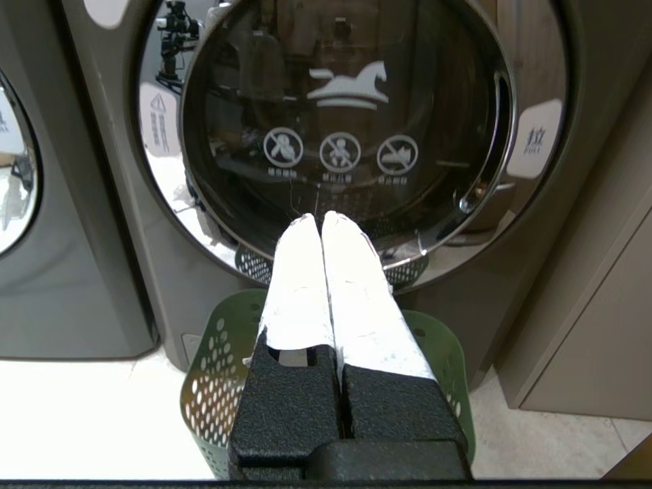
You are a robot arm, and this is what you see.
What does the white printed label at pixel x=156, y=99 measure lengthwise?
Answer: Approximately 0.091 metres.
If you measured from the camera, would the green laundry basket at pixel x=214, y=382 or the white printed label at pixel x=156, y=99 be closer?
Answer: The white printed label is closer.
